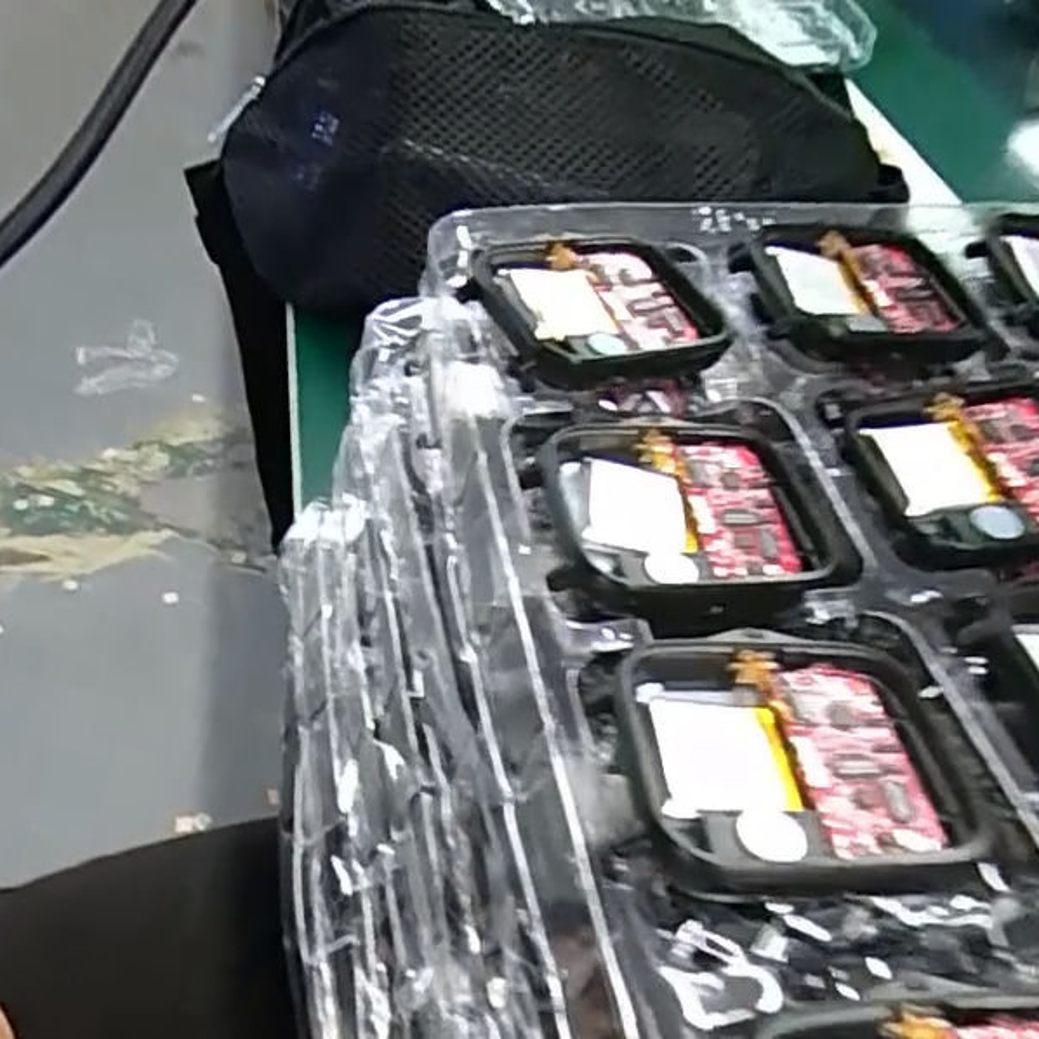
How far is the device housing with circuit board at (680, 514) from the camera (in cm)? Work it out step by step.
Opposite edges: (556, 541), (850, 541)
Physical size ≈ 4.8 cm
Size in the image = 850 - 556 = 294 px
Focal length ≈ 1030 px
Distance from the camera = focal length * physical size / size in the image = 1030 * 4.8 / 294 = 16.8 cm
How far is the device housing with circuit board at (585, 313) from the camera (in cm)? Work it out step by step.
Opposite edges: (472, 263), (730, 342)
Physical size ≈ 5.2 cm
Size in the image = sqrt((730 - 472)^2 + (342 - 263)^2) = 270 px
Distance from the camera = focal length * physical size / size in the image = 1030 * 5.2 / 270 = 19.8 cm
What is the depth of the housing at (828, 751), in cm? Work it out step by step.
Opposite edges: (631, 784), (981, 786)
Physical size ≈ 4.6 cm
Size in the image = sqrt((981 - 631)^2 + (786 - 784)^2) = 350 px
Distance from the camera = focal length * physical size / size in the image = 1030 * 4.6 / 350 = 13.5 cm
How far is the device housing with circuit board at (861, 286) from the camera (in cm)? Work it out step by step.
Opposite edges: (754, 302), (983, 314)
Physical size ≈ 4.7 cm
Size in the image = sqrt((983 - 754)^2 + (314 - 302)^2) = 229 px
Distance from the camera = focal length * physical size / size in the image = 1030 * 4.7 / 229 = 21.1 cm
